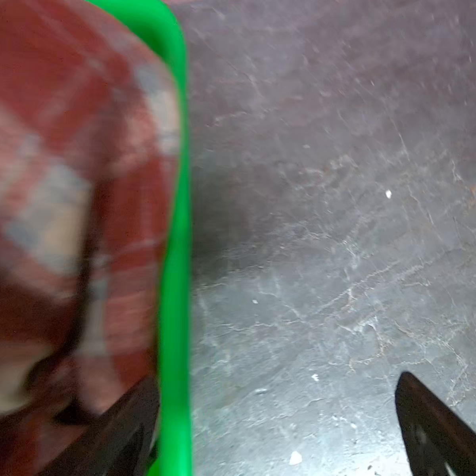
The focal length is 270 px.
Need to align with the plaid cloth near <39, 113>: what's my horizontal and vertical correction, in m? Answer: Left by 0.098 metres, up by 0.080 metres
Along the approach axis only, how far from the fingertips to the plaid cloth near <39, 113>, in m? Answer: 0.062 metres
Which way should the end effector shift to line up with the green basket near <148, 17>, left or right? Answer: Left
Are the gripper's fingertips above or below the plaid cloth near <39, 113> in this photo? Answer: Below
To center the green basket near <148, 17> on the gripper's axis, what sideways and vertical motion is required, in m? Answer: Left by 0.091 metres, up by 0.134 metres
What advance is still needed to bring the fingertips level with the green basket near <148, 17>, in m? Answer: 0.183 metres
